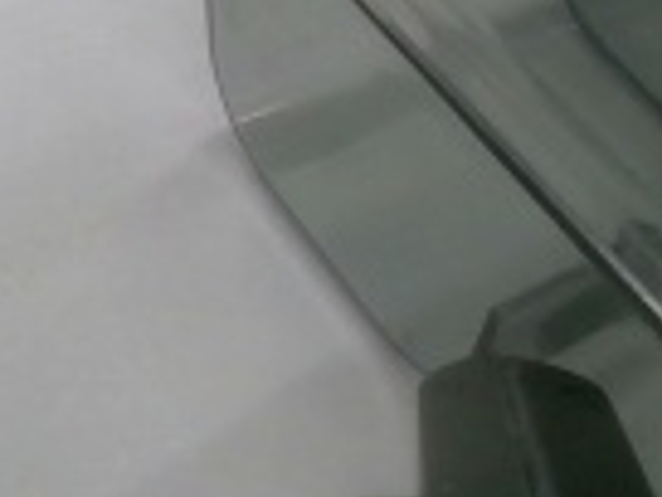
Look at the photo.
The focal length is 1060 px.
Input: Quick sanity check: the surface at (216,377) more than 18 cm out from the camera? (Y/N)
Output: N
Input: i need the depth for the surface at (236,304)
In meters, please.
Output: 0.137
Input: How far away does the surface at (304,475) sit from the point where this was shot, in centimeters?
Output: 12.2
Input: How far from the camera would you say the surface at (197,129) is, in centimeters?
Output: 15.5
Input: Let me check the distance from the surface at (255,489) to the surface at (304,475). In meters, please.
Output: 0.006
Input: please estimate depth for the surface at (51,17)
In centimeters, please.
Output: 16.6
